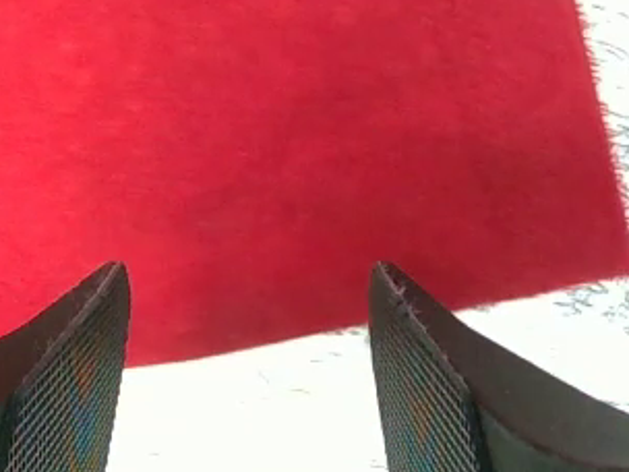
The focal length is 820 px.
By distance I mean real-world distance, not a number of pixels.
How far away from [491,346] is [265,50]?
0.277 ft

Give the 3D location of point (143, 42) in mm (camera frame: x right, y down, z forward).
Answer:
(-36, -41, 166)

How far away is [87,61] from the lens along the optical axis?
0.170m

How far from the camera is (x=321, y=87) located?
166 mm

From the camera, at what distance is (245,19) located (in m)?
0.162

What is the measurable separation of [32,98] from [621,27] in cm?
12.3

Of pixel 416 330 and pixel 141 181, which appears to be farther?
pixel 141 181

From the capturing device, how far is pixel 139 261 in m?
0.190

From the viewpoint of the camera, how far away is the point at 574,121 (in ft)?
0.536

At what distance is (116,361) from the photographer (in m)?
0.137

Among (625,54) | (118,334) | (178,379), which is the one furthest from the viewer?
(178,379)

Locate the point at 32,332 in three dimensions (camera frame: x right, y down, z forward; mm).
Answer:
(-38, 13, 106)

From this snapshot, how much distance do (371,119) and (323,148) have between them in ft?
0.039

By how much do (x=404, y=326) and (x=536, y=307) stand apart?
7.6cm

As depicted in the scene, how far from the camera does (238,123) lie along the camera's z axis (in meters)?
0.171

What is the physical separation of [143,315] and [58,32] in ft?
0.231

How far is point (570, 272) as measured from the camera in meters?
0.178

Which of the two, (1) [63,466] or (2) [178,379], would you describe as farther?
(2) [178,379]

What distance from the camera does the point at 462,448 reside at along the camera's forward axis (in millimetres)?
85

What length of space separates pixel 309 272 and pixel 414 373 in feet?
0.255

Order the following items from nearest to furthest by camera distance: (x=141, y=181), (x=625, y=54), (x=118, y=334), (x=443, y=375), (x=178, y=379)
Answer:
(x=443, y=375) → (x=118, y=334) → (x=625, y=54) → (x=141, y=181) → (x=178, y=379)

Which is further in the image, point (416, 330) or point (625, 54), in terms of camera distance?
point (625, 54)

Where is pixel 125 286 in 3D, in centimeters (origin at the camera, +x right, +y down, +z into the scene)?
(-3.4, 0.9, 14.3)
